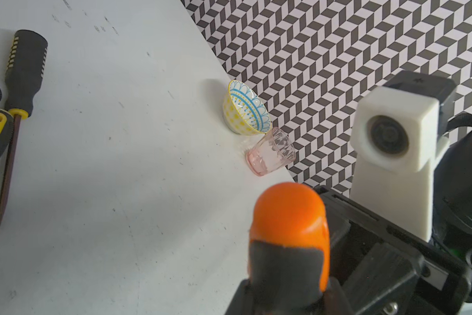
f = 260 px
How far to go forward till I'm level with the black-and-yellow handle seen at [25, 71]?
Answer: The black-and-yellow handle seen at [25, 71] is 191 mm ahead.
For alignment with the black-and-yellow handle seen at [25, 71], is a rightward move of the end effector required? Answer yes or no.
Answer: no
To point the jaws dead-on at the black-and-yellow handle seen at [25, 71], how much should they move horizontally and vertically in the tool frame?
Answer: To center the black-and-yellow handle seen at [25, 71] on the tool axis, the gripper moves 241 mm left and 25 mm up.
